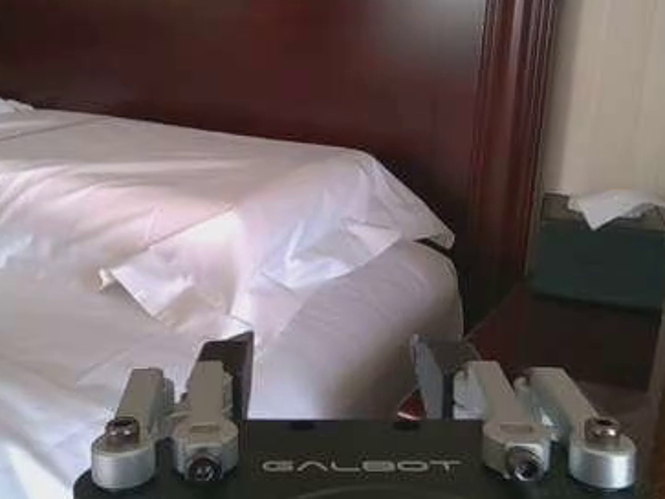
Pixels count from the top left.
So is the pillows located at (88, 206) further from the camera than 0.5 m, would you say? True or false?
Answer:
true
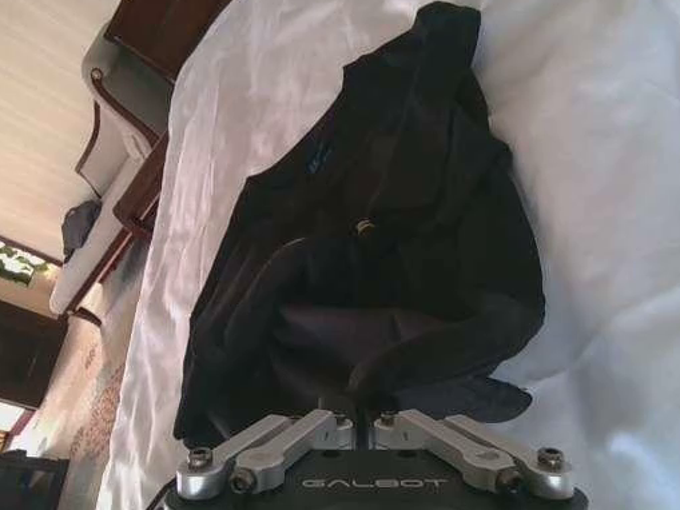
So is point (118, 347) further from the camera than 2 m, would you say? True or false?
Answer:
true
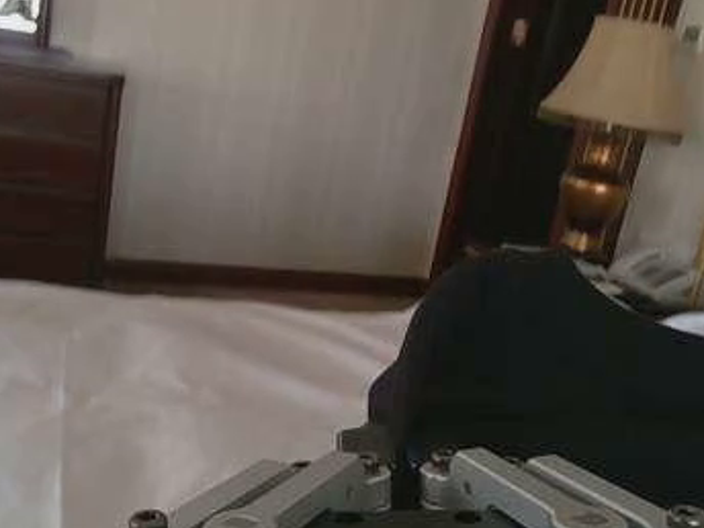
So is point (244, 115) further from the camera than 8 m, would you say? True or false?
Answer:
false
